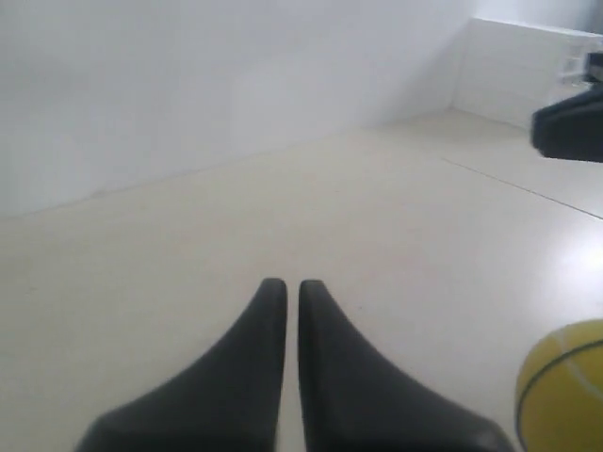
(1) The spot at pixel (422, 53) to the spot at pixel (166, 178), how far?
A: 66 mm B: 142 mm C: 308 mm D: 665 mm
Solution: D
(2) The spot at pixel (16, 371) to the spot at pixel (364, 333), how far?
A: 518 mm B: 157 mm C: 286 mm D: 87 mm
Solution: C
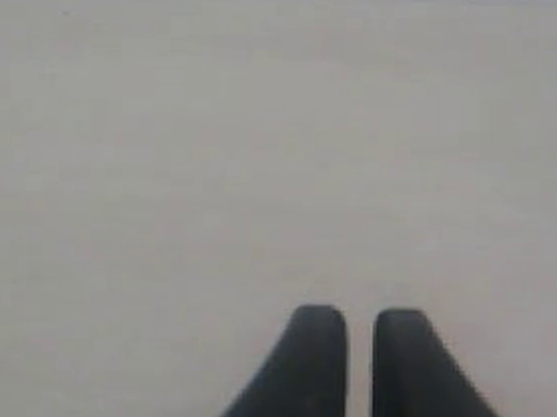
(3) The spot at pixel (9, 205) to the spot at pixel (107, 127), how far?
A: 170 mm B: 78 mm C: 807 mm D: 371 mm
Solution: B
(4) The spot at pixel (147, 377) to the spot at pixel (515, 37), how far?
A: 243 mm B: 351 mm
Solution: B
